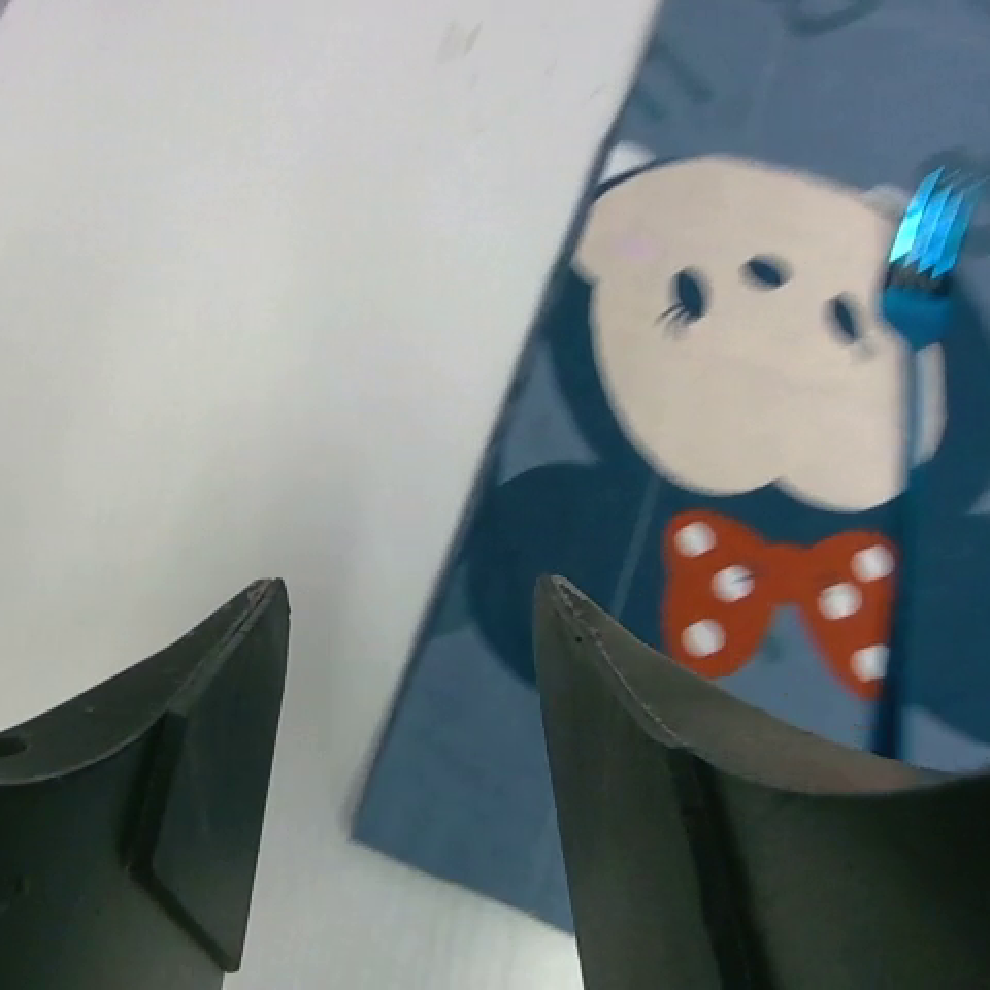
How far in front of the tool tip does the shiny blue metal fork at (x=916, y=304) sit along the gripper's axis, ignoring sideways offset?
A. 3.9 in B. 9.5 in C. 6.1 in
C
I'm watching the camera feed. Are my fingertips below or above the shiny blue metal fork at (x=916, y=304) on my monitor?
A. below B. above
A
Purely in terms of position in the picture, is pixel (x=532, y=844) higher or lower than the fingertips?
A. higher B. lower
B
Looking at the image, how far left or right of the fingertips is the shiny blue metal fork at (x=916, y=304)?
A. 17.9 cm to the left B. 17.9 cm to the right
B
